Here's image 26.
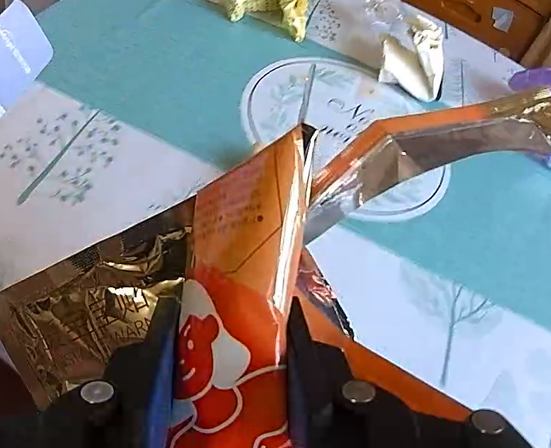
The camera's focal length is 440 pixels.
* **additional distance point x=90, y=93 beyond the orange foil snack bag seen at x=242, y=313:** 21.0 cm
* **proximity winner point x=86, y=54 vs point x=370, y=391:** point x=370, y=391
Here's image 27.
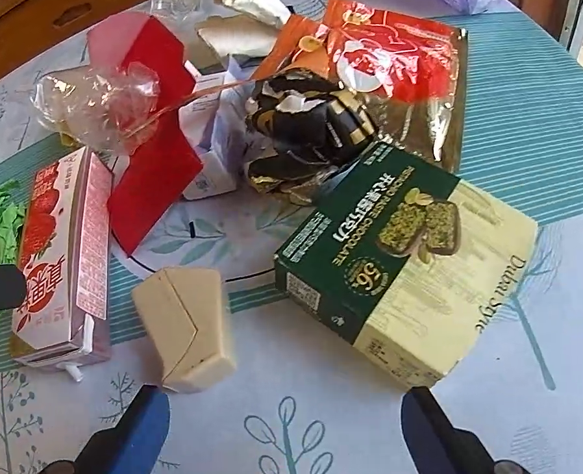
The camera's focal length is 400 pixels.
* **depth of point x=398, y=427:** 16.1 cm
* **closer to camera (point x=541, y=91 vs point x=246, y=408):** point x=246, y=408
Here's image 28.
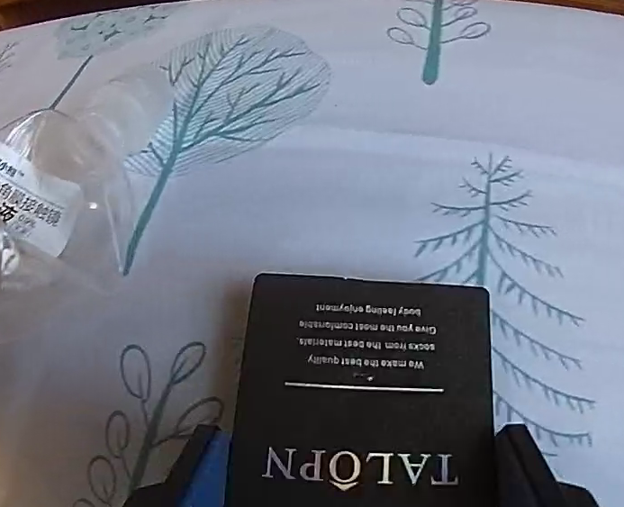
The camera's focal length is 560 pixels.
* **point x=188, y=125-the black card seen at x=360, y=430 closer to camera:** the black card seen at x=360, y=430
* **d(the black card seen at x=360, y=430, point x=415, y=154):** 9.4 cm
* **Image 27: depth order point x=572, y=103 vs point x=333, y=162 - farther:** point x=572, y=103
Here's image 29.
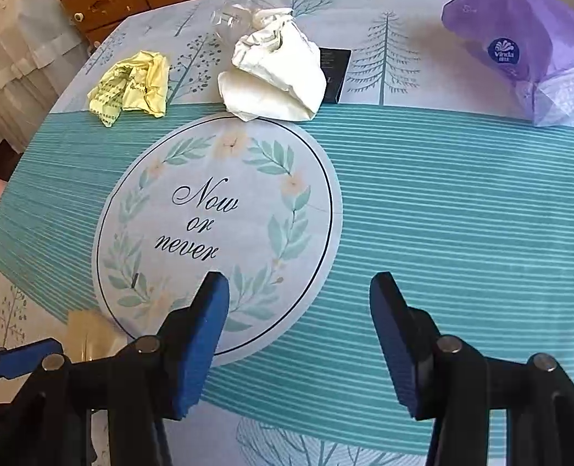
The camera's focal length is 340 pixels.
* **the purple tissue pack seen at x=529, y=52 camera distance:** 15.5 cm
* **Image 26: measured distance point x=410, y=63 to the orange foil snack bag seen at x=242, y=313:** 36.4 cm
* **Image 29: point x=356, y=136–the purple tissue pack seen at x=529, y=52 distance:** 14.2 cm
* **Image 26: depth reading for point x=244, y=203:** 11.0 cm
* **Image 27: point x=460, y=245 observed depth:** 16.8 cm
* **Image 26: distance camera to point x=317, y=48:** 42.7 cm
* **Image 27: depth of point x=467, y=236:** 17.0 cm
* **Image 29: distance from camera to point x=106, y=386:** 7.0 cm
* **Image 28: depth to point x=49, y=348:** 16.2 cm
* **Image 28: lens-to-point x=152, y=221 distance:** 18.1 cm
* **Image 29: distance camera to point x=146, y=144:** 28.9 cm
